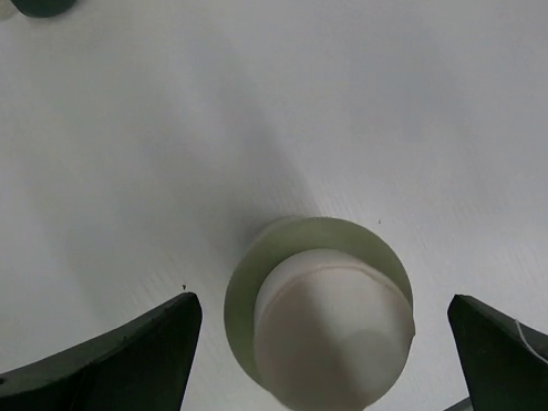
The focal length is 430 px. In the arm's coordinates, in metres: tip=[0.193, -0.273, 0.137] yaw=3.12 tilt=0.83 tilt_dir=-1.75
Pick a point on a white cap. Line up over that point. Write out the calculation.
White cap: pixel (320, 332)
Where the gripper would land: (328, 309)
Error right in the image ≈ -0.007 m
Error up in the image ≈ -0.002 m
Image right, in the arm's axes = (cos(yaw), sin(yaw)) = (cos(3.12), sin(3.12)) = (-1.000, 0.022)
Image up, in the arm's axes = (-sin(yaw), cos(yaw)) = (-0.022, -1.000)
Move = error right × image right + error up × image up = -0.007 × (-1.000, 0.022) + (-0.002) × (-0.022, -1.000) = (0.007, 0.002) m
Goal = tip + move = (0.193, -0.273) + (0.007, 0.002) = (0.200, -0.271) m
Length of the move = √(0.007² + 0.002²) = 0.007 m
Lined up before moving (within 0.02 m)? 0.007 < 0.02, so yes
